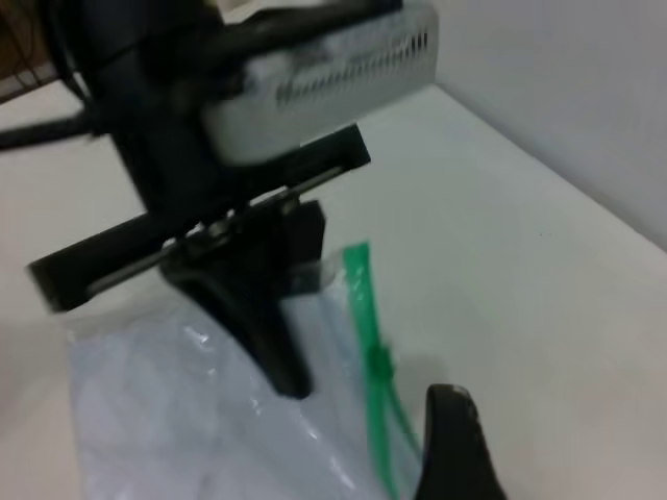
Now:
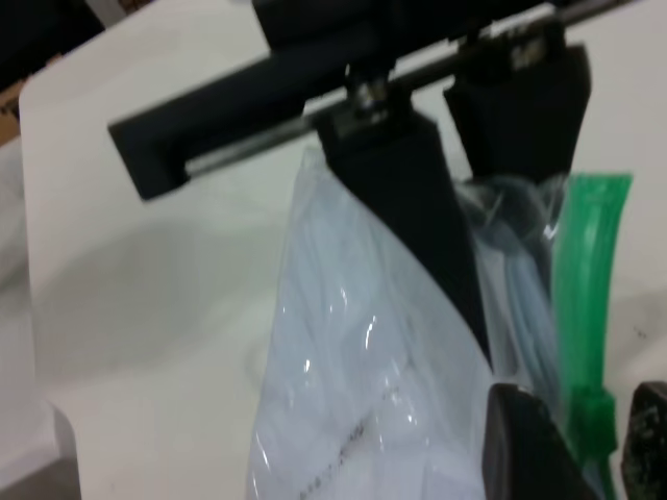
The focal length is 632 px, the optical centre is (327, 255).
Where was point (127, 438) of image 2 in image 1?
out of view
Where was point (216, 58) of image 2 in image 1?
[26, 189]
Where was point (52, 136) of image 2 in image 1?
out of view
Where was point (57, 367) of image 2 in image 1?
out of view
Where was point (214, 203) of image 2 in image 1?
[24, 339]
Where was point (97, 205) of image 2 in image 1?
out of view
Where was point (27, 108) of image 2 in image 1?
out of view
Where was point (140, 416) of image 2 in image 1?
out of view
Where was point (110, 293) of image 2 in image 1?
out of view
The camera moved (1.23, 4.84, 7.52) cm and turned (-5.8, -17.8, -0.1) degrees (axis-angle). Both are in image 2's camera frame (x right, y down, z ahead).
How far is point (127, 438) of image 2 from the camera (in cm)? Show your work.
Match in image 1: out of view, so can't triangulate
Estimated depth: about 37.7 cm
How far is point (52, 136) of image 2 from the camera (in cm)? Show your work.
Match in image 1: out of view, so can't triangulate
Estimated depth: about 58.9 cm
